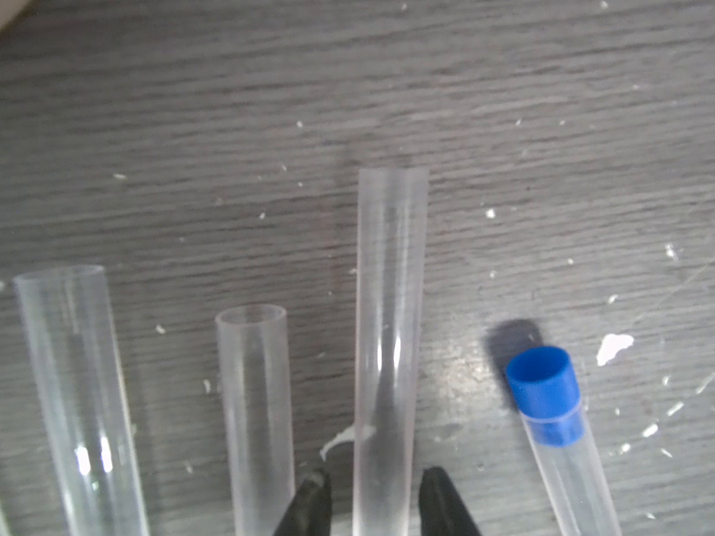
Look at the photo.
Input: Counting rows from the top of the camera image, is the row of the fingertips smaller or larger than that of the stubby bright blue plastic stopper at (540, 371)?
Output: larger
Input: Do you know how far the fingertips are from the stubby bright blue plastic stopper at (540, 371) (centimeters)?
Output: 5.2
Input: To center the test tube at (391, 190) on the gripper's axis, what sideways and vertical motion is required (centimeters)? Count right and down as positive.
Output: (0.7, -6.4)
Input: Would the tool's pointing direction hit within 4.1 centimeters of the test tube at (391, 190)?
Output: no
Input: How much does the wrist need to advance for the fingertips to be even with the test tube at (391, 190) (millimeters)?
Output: 28
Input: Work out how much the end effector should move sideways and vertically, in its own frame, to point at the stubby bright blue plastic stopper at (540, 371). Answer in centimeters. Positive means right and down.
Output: (4.3, -2.7)
